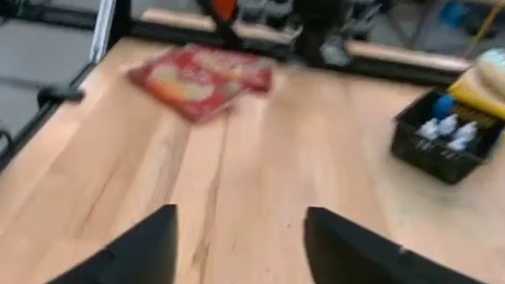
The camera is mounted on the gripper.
**Question:** What left-right shift would put the TCP in line with the red food packet @ 193,89? Give it in centimeters.
**Answer:** 3.0 to the left

**Question:** Camera distance of the red food packet @ 193,89? Give it in centimeters. Digits only.
**Answer:** 52.9

